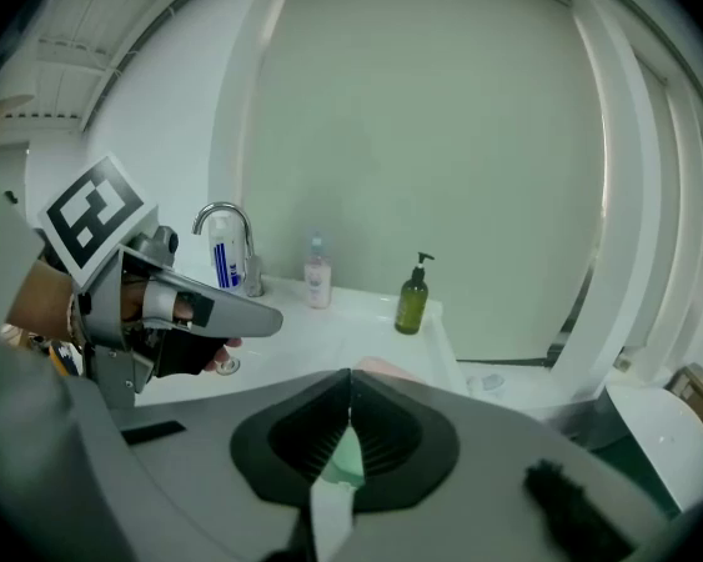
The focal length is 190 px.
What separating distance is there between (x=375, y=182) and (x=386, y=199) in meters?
0.067

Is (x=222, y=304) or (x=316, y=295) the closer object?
(x=222, y=304)

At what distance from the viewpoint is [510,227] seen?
0.540 metres

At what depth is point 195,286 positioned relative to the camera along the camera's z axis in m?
0.096

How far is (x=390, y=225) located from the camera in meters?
0.622

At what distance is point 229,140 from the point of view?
21.17 inches

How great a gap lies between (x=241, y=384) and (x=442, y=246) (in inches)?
28.35

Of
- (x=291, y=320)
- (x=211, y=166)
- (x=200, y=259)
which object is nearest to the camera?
(x=291, y=320)

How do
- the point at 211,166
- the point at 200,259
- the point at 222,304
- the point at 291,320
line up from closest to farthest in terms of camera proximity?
the point at 222,304 → the point at 291,320 → the point at 211,166 → the point at 200,259

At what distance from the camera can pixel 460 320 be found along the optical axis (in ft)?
2.254

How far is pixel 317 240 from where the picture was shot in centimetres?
42.3

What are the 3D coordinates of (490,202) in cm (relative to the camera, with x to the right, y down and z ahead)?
(47.6, -26.6, 52.9)

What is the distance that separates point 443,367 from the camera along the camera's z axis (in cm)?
28.9

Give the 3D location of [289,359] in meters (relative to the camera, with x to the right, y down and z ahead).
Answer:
(-0.159, 0.200, 0.448)

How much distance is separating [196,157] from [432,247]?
92.0 cm

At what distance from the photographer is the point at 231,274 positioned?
0.497 meters

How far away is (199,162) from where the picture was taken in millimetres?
496

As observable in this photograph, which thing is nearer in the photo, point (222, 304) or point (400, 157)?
point (222, 304)

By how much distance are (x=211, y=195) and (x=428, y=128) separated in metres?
0.784

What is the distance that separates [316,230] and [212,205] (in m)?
0.367

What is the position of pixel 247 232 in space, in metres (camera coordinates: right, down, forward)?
(-0.270, -0.124, 0.445)

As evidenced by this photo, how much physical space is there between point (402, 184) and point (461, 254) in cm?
31.9

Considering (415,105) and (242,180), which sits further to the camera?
(242,180)
